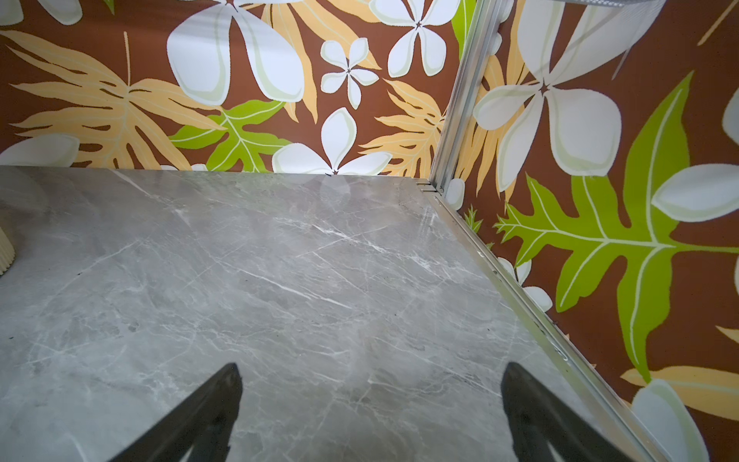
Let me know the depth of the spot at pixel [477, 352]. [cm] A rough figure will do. Estimated at 23 cm.
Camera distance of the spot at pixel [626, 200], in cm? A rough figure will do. Roughly 25 cm from the viewpoint.
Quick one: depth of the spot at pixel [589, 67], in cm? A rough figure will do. It's 28 cm away.
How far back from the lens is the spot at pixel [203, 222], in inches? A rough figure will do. Its depth is about 13 in.
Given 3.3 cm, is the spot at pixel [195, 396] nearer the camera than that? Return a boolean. false
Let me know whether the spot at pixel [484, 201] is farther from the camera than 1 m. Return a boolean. false
